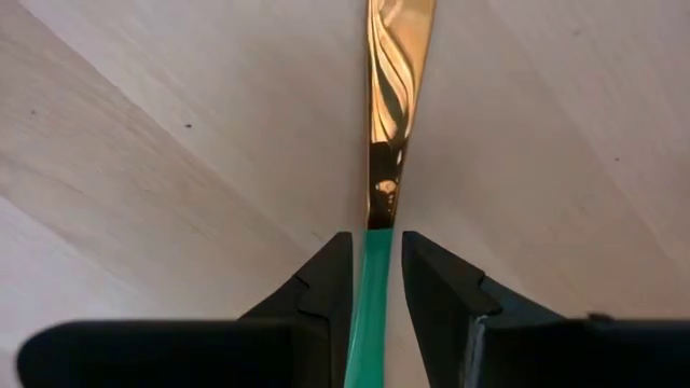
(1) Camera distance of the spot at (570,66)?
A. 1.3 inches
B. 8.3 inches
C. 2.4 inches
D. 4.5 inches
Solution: D
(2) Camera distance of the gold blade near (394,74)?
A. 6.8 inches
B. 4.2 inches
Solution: B
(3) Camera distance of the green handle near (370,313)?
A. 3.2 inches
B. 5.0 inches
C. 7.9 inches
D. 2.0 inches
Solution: B
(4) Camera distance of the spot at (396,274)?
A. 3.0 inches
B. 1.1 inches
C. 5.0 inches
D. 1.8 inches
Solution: C
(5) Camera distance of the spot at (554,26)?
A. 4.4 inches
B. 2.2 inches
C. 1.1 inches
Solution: A
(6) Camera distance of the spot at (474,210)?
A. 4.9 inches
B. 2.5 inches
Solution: A
